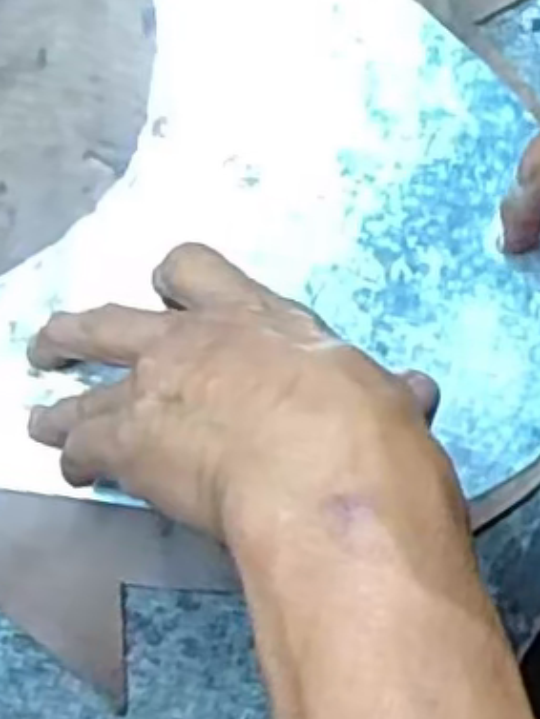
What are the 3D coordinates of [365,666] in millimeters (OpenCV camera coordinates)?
(19, 62, 238)

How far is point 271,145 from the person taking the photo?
427 mm

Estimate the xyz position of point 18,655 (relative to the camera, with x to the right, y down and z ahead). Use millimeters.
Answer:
(-87, 102, 393)

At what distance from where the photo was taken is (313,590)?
0.251m

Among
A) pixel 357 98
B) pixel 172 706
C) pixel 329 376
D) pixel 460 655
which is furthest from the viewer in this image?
pixel 357 98

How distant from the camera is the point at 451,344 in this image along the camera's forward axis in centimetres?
40.8

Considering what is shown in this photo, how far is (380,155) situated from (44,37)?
0.472 ft

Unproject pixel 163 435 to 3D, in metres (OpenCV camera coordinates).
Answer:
(-0.029, 0.021, 0.308)

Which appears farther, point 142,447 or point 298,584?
point 142,447

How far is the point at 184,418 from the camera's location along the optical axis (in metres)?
0.306

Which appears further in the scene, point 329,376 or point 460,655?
point 329,376

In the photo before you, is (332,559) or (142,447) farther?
(142,447)

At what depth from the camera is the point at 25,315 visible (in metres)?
0.412

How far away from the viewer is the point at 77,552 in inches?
15.55

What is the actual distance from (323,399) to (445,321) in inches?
5.59

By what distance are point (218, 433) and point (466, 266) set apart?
158 millimetres

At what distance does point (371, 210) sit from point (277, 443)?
0.548 ft

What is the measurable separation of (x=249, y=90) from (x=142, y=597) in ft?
0.639

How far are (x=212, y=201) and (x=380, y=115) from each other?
73mm

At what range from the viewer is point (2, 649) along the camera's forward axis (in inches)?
15.50

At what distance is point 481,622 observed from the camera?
0.801ft

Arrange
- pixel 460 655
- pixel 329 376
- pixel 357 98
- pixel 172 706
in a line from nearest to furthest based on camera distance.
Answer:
pixel 460 655, pixel 329 376, pixel 172 706, pixel 357 98

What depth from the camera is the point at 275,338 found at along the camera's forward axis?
1.028 feet
